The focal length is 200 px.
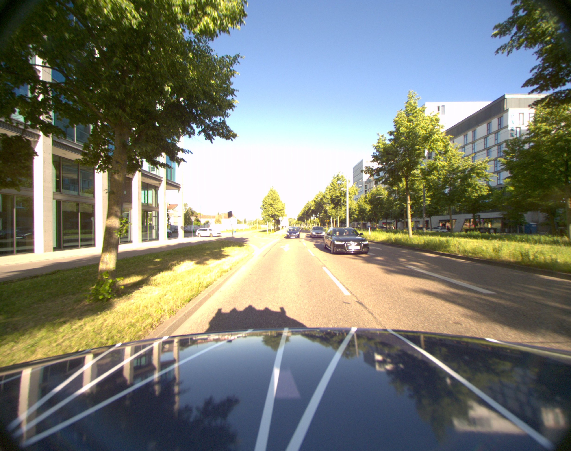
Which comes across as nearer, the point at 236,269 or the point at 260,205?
the point at 236,269

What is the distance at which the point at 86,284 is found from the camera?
226 inches

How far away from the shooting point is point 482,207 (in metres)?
32.5

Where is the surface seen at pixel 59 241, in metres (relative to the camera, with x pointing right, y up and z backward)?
(-17.97, -1.08, -15.89)

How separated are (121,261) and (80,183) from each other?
1133 centimetres

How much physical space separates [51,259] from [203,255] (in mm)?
7704

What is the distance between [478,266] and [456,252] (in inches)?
79.1

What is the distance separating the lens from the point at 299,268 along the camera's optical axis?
804 centimetres

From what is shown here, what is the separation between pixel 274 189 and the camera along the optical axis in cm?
4411

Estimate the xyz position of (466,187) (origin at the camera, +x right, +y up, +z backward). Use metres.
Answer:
(19.61, 4.43, -21.86)

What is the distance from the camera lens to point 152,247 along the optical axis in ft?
55.1

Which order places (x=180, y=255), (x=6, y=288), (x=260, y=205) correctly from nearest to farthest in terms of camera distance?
1. (x=6, y=288)
2. (x=180, y=255)
3. (x=260, y=205)

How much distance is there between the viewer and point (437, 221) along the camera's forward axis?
5996 cm

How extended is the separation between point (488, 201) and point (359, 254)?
96.2 feet

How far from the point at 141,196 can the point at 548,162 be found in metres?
32.6

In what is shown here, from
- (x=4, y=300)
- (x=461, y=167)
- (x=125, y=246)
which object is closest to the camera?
(x=4, y=300)

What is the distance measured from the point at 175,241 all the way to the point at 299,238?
15.0 metres

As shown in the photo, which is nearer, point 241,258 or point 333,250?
point 241,258

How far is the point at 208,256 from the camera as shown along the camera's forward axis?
34.3ft

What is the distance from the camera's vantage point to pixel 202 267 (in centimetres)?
769

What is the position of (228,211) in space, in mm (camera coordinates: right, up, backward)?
(-5524, 1505, -19224)

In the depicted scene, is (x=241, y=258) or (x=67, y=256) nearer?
(x=241, y=258)

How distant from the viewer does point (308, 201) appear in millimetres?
64135
